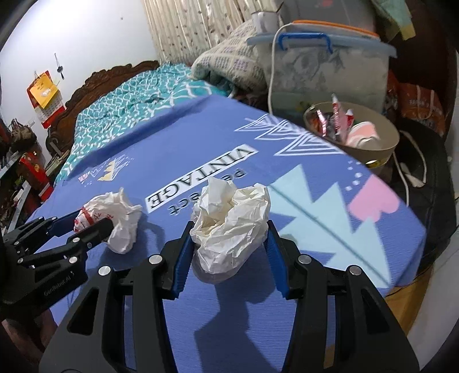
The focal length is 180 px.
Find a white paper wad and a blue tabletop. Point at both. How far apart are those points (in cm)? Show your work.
White paper wad: pixel (229, 221), depth ≈ 10.3 cm
Blue tabletop: pixel (315, 229), depth ≈ 14.1 cm
Difference across the image ≈ 8.0 cm
Depth difference = 14.1 - 10.3 = 3.8 cm
Distance = sqrt(difference across the image^2 + depth difference^2) = sqrt(8.0^2 + 3.8^2) = 8.9 cm
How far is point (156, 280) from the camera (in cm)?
6.4
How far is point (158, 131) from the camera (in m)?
0.477
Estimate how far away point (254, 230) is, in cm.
10.3
